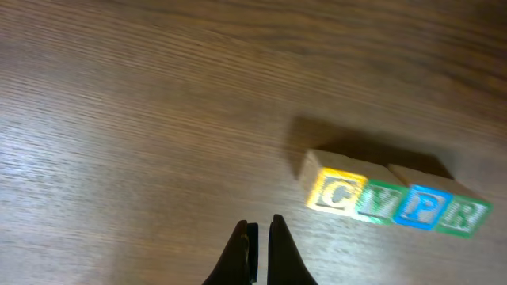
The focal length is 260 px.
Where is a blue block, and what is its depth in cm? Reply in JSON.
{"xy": [421, 210], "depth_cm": 16.6}
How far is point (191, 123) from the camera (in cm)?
17.0
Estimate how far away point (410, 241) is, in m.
0.215
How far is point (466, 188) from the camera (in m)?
0.198
